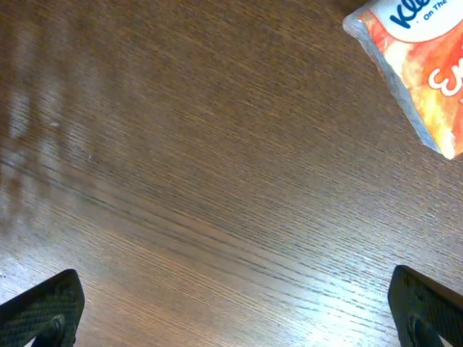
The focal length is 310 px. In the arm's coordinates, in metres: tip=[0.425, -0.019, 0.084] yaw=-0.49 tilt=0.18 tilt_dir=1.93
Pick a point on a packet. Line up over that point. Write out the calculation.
Packet: pixel (454, 49)
Where the gripper would land: (258, 181)
Error right in the image ≈ 0.073 m
Error up in the image ≈ 0.071 m
Image right, in the arm's axes = (cos(yaw), sin(yaw)) = (cos(-0.49), sin(-0.49)) = (0.882, -0.471)
Image up, in the arm's axes = (-sin(yaw), cos(yaw)) = (0.471, 0.882)
Move = error right × image right + error up × image up = 0.073 × (0.882, -0.471) + 0.071 × (0.471, 0.882) = (0.098, 0.028) m
Target = tip + move = (0.425, -0.019) + (0.098, 0.028) = (0.523, 0.009) m
Distance to move = √(0.098² + 0.028²) = 0.102 m
Already lined up (within 0.02 m)? 0.102 ≥ 0.02, so no
